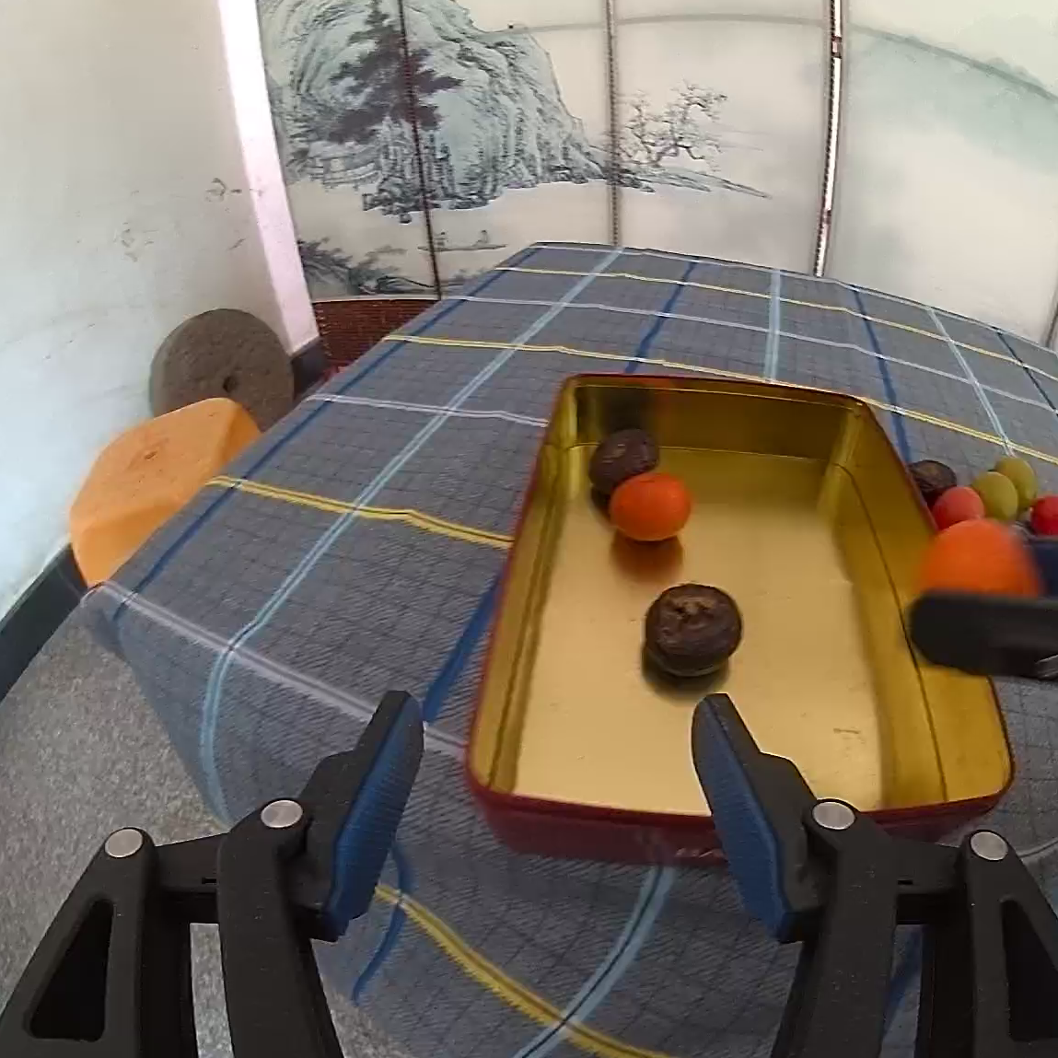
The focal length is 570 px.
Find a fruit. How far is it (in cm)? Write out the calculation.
Location: (651, 506)
Endpoints: (609, 506), (690, 506)
Apparent span = 690 − 609 = 81 px
Physical span ≈ 3.8 cm
Depth = focal length × physical span / apparent span = 570 × 3.8 / 81 = 26.7 cm
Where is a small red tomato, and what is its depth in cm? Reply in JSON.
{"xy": [953, 506], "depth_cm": 25.1}
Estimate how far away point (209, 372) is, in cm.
129.0
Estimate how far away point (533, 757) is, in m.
0.200
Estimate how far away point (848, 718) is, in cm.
20.0
